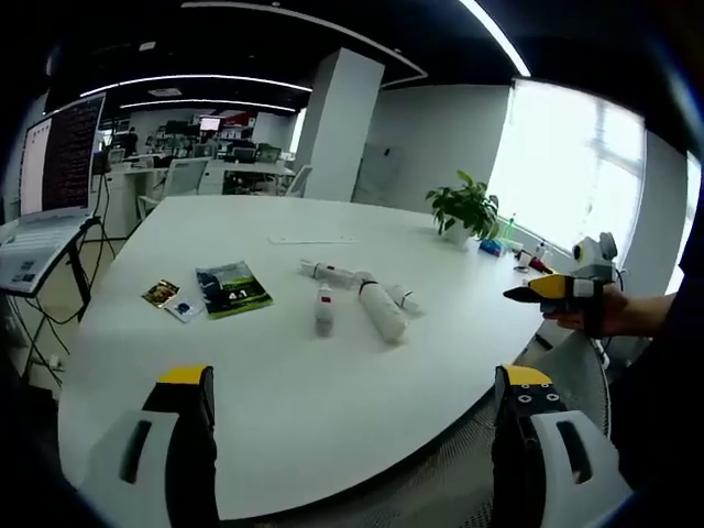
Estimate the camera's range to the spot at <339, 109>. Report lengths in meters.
Maybe 2.539 m.
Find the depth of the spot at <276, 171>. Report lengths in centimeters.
I'd say 244.8 cm.
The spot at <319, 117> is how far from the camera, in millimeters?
Depth: 2528 mm.
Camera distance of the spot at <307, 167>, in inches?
Maybe 75.2 in.
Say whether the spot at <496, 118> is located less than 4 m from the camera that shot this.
yes
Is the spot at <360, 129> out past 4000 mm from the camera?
no
